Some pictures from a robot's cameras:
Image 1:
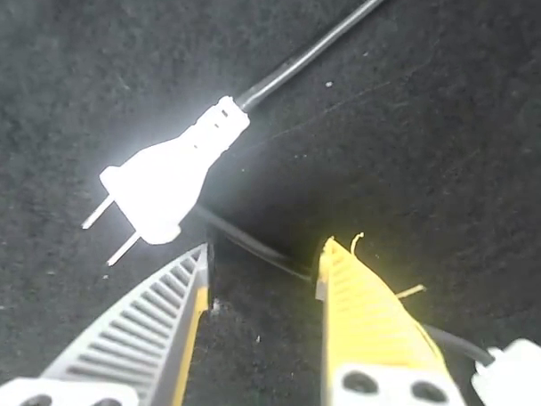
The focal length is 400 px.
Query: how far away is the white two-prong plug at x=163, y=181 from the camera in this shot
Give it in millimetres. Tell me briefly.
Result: Approximately 104 mm.
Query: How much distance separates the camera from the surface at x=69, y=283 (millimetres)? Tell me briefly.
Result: Roughly 127 mm.
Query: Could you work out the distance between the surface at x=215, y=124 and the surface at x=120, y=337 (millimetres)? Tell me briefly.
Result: Close to 56 mm.
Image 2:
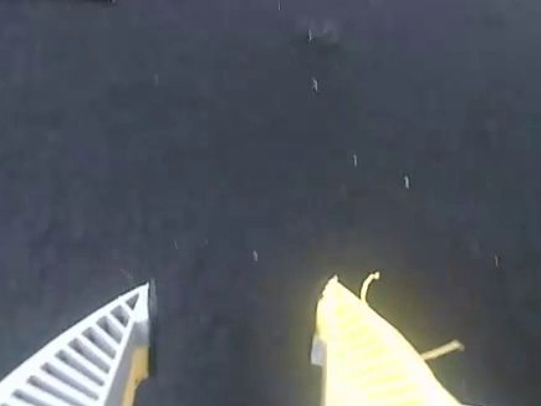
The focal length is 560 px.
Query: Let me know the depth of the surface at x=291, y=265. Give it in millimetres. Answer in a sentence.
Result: Its depth is about 210 mm.
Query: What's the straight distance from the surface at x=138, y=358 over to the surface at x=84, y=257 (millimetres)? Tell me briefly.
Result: Close to 102 mm.
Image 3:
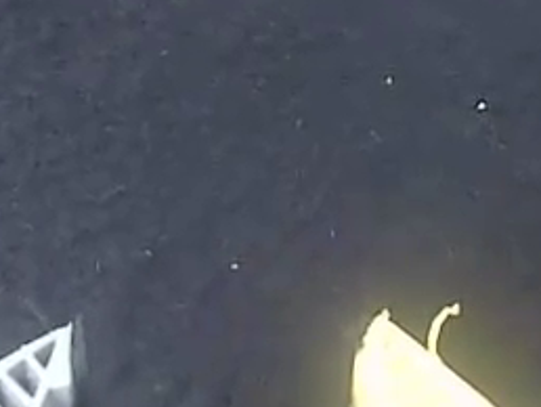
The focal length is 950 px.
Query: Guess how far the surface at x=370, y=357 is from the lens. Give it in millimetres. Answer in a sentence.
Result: The surface at x=370, y=357 sits about 110 mm away.
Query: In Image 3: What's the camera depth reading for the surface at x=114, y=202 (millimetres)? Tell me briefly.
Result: About 212 mm.
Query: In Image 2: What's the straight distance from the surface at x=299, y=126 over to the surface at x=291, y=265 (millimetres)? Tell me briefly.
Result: Estimated: 69 mm.
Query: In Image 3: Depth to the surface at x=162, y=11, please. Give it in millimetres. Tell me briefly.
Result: Approximately 245 mm.
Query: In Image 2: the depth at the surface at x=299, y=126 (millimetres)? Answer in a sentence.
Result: That's 249 mm.
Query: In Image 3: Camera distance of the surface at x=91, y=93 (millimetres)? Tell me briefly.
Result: Maybe 228 mm.
